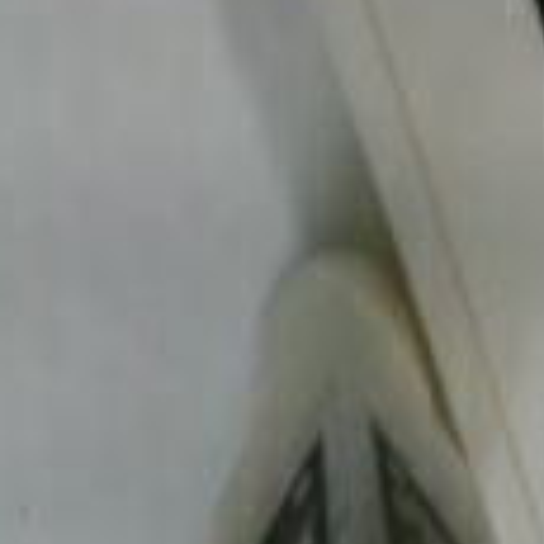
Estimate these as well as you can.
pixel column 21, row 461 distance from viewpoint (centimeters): 14.7
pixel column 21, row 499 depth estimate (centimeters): 14.8
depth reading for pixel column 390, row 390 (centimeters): 10.2
